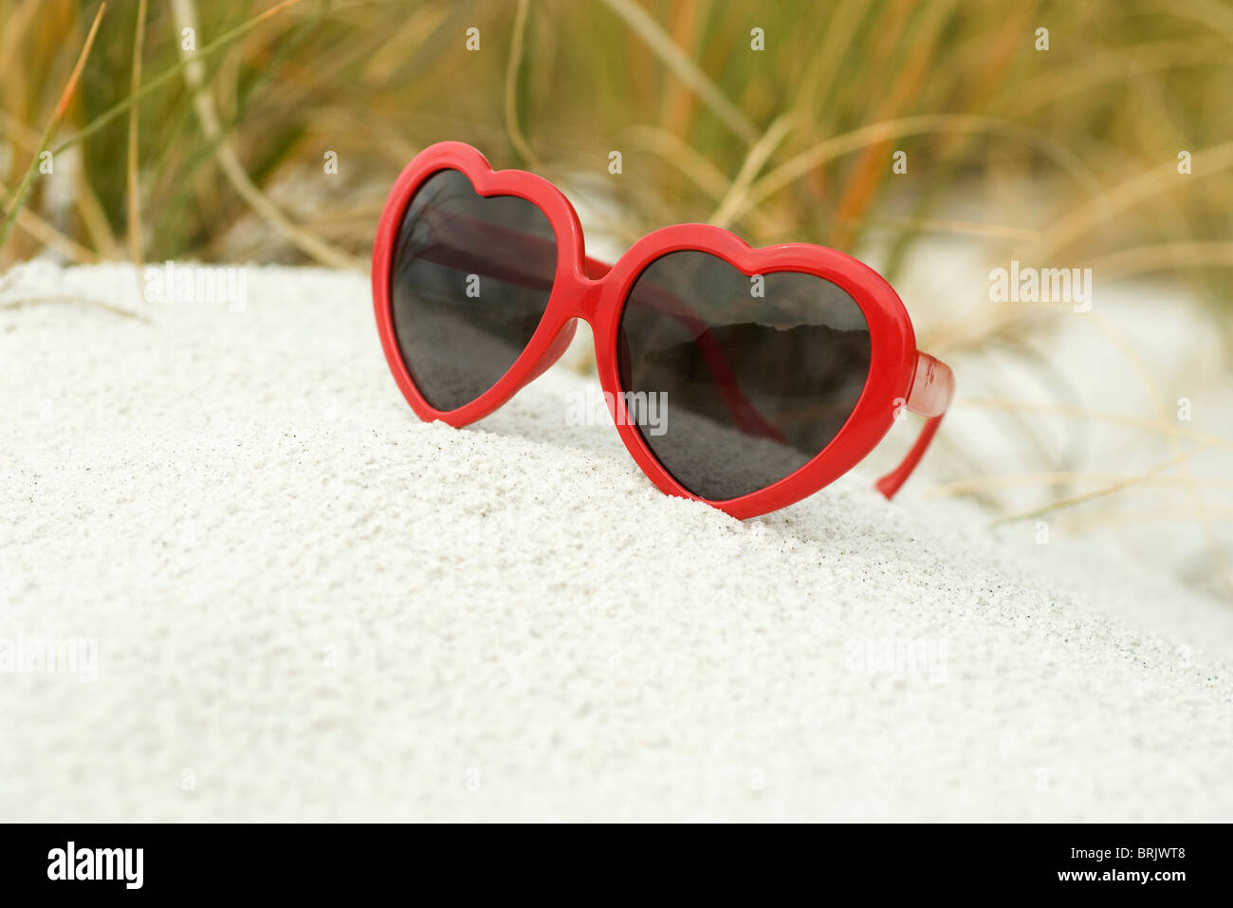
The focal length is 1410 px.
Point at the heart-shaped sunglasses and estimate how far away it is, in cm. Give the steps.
Pixel: (658, 324)
Endpoints: (373, 250), (940, 418)
Size in pixels = sqrt((940 - 373)**2 + (418 - 250)**2) = 591 px
Actual size ~ 13.9 cm
Depth = focal length * actual size / size in pixels = 1410 * 13.9 / 591 = 33.2 cm
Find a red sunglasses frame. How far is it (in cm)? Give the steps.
Pixel: (609, 300)
Endpoints: (377, 236), (945, 409)
Size in pixels = sqrt((945 - 377)**2 + (409 - 236)**2) = 594 px
Actual size ~ 13.8 cm
Depth = focal length * actual size / size in pixels = 1410 * 13.8 / 594 = 32.8 cm
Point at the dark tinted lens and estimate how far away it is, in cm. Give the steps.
Pixel: (739, 369)
Endpoints: (617, 337), (855, 401)
Size in pixels = sqrt((855 - 617)**2 + (401 - 337)**2) = 246 px
Actual size ~ 5.7 cm
Depth = focal length * actual size / size in pixels = 1410 * 5.7 / 246 = 32.7 cm
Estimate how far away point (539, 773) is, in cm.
26.2
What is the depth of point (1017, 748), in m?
0.274
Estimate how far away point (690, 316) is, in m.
0.328
